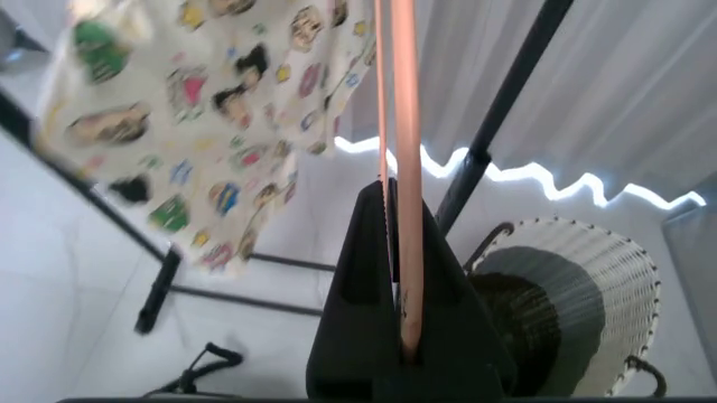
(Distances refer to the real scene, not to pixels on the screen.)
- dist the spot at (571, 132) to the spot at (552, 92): 18.7cm
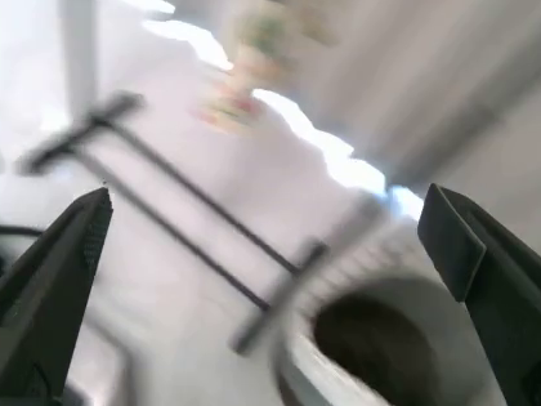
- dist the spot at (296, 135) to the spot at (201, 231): 48.6cm
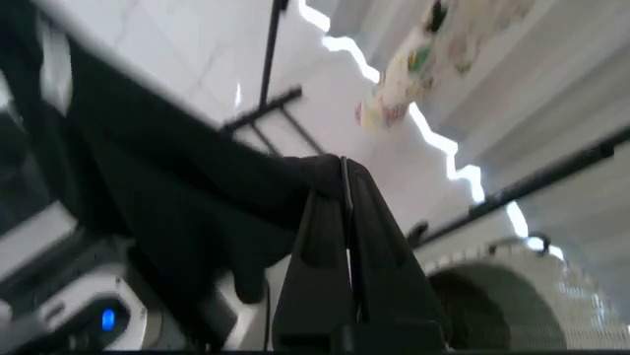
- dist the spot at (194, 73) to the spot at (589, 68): 127.0cm
